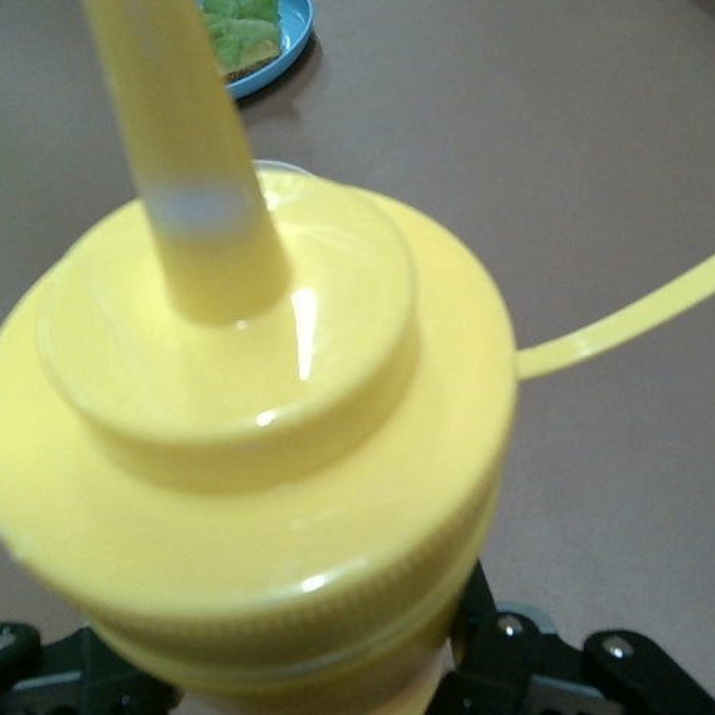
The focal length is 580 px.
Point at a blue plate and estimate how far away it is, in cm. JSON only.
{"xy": [246, 85], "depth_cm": 53.0}
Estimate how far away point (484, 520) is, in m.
0.086
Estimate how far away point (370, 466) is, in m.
0.071
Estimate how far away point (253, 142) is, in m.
0.514
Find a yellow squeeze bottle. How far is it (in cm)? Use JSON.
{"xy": [243, 408], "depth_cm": 6.4}
